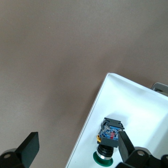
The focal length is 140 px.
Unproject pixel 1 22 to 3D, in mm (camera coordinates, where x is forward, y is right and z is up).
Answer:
(295, -177, 133)

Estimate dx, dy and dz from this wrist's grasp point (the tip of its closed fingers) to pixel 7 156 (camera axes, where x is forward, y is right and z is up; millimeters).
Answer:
(-61, -51, 5)

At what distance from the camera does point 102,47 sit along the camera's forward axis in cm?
30.0

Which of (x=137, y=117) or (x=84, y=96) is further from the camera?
(x=84, y=96)

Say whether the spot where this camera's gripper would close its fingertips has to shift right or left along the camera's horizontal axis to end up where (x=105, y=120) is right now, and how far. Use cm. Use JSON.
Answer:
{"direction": "right", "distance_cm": 4.5}

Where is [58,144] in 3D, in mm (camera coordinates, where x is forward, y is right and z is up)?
(360, -68, -161)

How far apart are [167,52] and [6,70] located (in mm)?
374

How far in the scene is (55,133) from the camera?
35.3 cm

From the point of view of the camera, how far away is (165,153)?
217 millimetres

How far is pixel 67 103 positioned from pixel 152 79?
210mm

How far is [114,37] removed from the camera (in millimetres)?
294

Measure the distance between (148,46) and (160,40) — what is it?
1.16 inches

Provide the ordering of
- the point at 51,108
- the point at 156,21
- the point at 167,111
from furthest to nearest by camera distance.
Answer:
the point at 51,108 > the point at 156,21 > the point at 167,111

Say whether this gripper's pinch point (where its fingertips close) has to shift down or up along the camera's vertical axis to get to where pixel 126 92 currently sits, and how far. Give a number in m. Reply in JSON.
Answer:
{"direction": "up", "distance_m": 0.045}

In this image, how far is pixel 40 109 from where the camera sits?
1.115 ft

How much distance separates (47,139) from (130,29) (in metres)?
0.338

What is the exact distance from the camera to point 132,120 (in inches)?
9.93

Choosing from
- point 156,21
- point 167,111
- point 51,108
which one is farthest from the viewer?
point 51,108

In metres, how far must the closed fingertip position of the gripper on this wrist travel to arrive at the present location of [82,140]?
0.106

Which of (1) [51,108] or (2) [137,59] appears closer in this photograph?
(2) [137,59]

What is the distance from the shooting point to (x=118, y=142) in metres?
0.147

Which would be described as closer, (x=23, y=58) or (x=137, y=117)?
(x=137, y=117)

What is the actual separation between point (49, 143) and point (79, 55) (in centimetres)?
24.2

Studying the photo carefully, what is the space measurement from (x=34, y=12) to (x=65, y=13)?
0.217ft

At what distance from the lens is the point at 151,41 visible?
0.963 feet

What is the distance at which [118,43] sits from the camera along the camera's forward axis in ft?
0.974

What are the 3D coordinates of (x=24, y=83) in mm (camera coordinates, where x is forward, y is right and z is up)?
(325, -141, 2)
